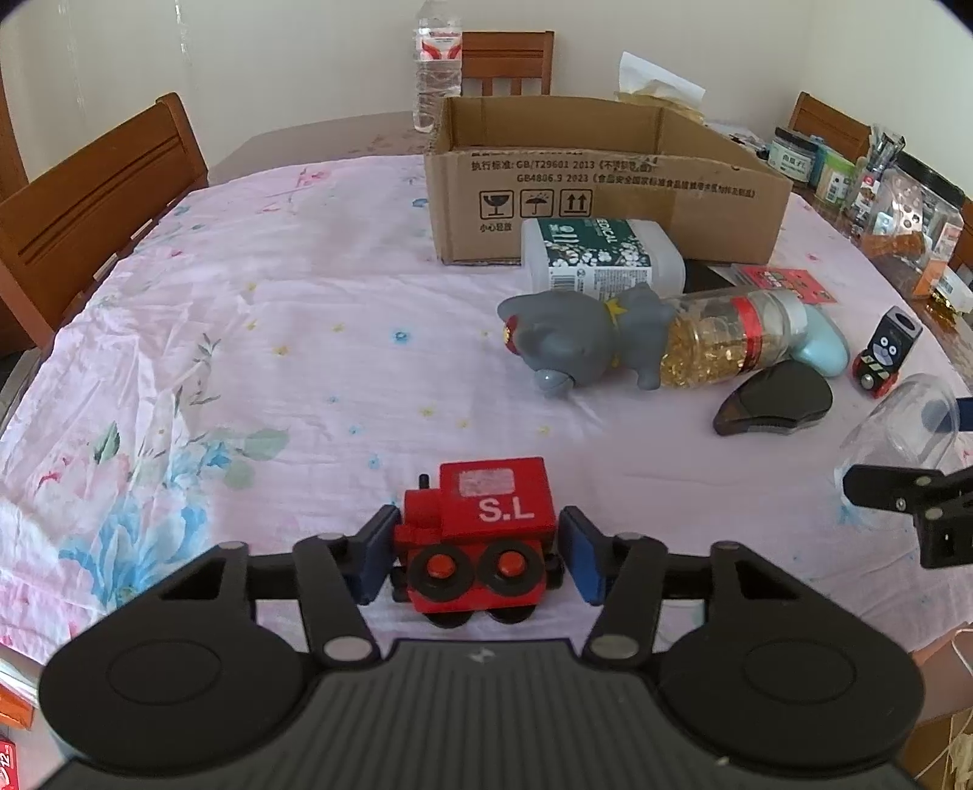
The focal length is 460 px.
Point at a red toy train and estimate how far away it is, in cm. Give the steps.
Pixel: (474, 541)
Edge pixels: (395, 549), (555, 537)
Apparent span = √((555 − 395)² + (549 − 537)²) = 160 px
Actual span ≈ 4.7 cm
Depth = focal length × actual span / apparent span = 460 × 4.7 / 160 = 13.5 cm
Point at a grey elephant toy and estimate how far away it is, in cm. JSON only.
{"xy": [569, 335], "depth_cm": 17.5}
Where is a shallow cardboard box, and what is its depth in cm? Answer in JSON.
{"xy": [505, 160], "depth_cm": 22.6}
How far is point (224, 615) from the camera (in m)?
0.061
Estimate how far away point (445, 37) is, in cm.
41.5
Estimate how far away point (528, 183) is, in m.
0.238
